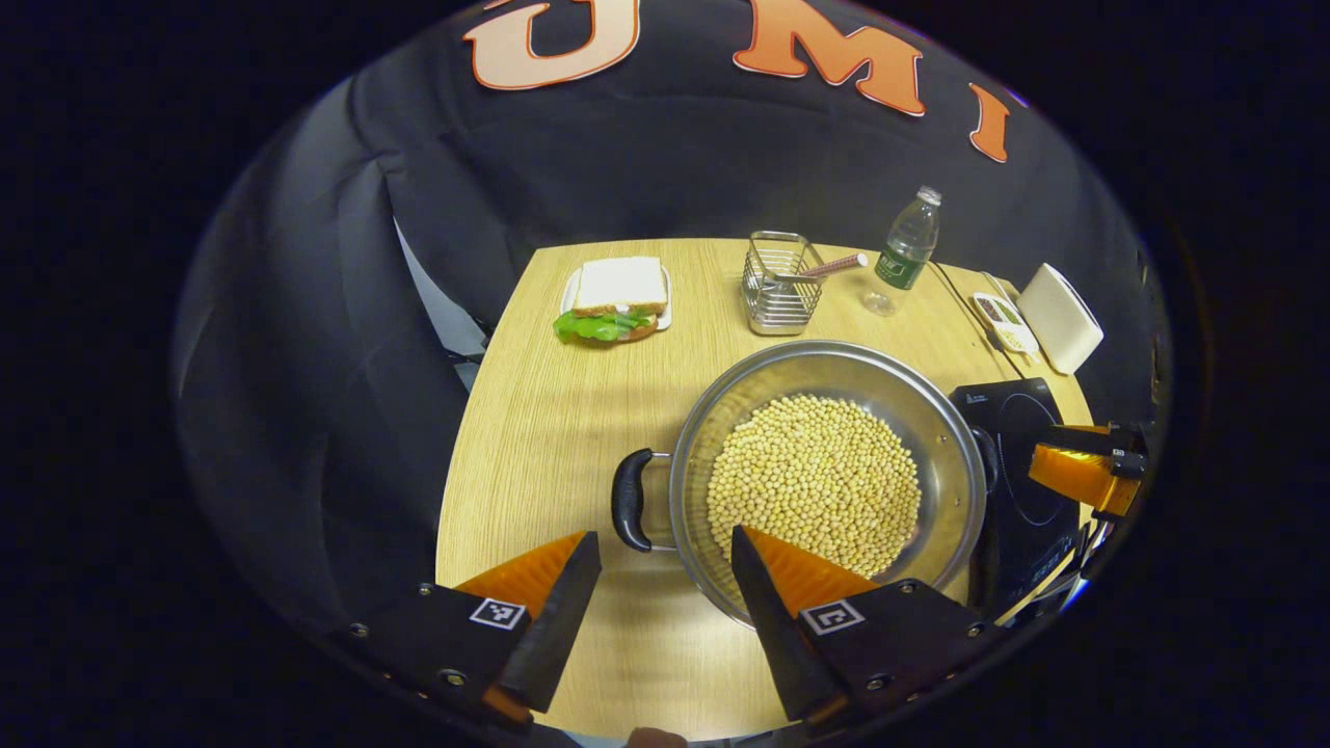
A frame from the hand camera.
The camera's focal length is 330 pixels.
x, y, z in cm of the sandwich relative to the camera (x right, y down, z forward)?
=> (-4.6, -9.1, 33.0)
